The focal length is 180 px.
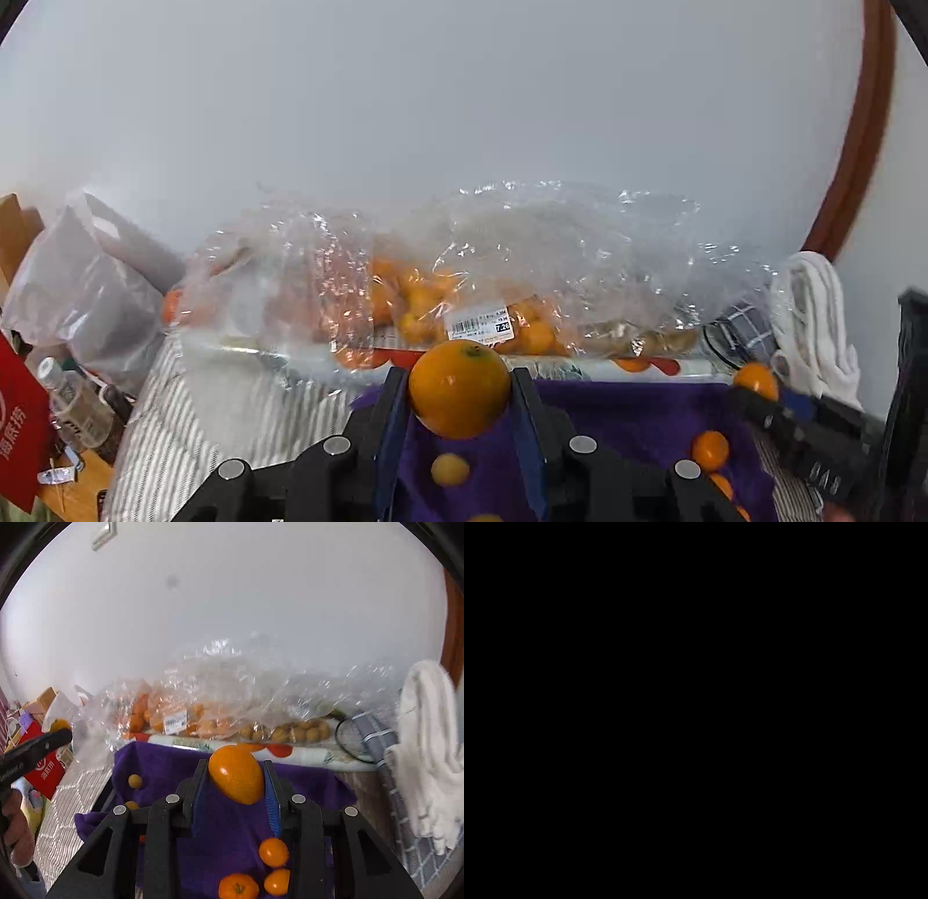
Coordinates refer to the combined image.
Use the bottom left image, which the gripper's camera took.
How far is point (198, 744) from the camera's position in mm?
273

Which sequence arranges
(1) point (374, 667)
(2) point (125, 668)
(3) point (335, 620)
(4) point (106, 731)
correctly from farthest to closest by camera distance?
1. (2) point (125, 668)
2. (4) point (106, 731)
3. (3) point (335, 620)
4. (1) point (374, 667)

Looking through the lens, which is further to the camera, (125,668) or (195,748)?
(125,668)

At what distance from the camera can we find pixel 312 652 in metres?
0.267

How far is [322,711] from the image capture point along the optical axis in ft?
0.734

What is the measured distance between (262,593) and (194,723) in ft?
0.833

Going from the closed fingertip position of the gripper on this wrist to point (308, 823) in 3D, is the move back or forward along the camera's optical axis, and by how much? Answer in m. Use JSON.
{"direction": "back", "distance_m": 0.070}

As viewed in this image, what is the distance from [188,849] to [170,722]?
0.228 metres

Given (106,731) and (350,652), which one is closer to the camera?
(350,652)

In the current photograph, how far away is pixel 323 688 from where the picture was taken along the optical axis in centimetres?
21.0

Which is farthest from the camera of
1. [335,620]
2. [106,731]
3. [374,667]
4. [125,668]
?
[125,668]

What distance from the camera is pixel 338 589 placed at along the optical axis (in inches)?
7.96

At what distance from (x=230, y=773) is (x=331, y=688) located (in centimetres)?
17.9

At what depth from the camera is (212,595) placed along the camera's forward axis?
0.257 m

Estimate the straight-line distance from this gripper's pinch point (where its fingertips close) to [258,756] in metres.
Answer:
0.116

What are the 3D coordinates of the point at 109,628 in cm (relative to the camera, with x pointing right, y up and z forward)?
(-31.6, 22.7, 32.4)

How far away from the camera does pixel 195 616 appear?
0.286m

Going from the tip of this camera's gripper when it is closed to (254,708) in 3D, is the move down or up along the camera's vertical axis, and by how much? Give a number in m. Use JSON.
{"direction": "up", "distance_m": 0.054}

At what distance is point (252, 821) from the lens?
19.6 centimetres

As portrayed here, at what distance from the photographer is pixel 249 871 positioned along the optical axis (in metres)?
0.148

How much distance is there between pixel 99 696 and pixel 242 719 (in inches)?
13.42

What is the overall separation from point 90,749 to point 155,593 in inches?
15.73

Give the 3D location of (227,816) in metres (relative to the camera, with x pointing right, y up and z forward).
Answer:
(-0.010, -0.125, 0.206)

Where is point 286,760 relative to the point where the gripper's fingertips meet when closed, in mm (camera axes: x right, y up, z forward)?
(68, -18, 100)

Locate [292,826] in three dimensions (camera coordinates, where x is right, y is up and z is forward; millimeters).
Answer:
(24, -45, 63)

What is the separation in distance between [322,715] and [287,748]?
0.224 feet

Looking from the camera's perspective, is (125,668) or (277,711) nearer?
(277,711)
